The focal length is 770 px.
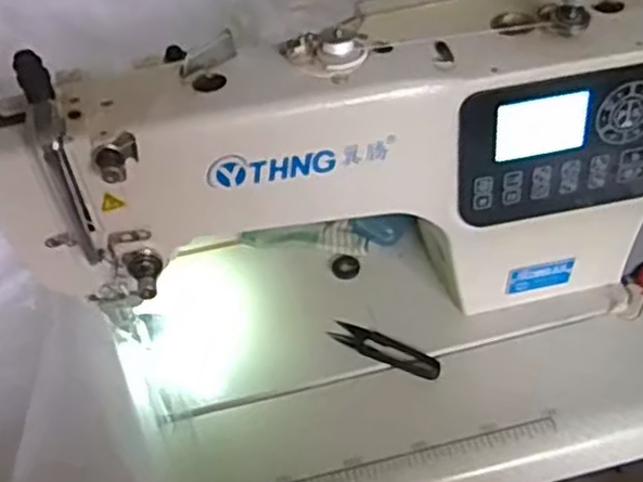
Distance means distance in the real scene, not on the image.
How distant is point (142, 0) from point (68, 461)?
0.687 meters

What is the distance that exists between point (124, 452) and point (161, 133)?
0.236 m

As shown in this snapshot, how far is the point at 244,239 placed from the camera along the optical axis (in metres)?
0.728

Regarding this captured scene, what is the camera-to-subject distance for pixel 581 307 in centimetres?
64.1

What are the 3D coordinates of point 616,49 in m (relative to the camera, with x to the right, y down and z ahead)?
(0.187, -0.120, 0.499)

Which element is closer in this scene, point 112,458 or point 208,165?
point 208,165

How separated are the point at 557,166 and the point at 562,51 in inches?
3.07

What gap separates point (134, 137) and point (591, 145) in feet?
0.988

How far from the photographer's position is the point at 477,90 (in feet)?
1.623

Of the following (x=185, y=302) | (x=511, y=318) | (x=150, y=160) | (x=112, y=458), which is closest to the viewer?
(x=150, y=160)

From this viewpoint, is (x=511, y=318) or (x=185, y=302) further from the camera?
(x=185, y=302)

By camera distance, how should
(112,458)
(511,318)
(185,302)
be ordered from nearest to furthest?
(112,458)
(511,318)
(185,302)

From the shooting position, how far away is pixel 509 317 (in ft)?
2.100

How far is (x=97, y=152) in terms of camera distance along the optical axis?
0.471 m

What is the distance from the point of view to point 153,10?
106.7 cm

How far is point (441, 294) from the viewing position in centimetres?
65.7

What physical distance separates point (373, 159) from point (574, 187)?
0.149 metres

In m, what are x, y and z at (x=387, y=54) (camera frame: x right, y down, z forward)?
(0.043, -0.118, 0.509)

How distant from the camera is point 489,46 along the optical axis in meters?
0.507

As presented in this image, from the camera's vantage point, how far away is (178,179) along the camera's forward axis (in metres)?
0.497

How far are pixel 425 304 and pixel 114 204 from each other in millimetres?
280

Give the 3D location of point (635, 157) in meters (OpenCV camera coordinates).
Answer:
(0.220, -0.057, 0.542)

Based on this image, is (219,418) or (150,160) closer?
(150,160)
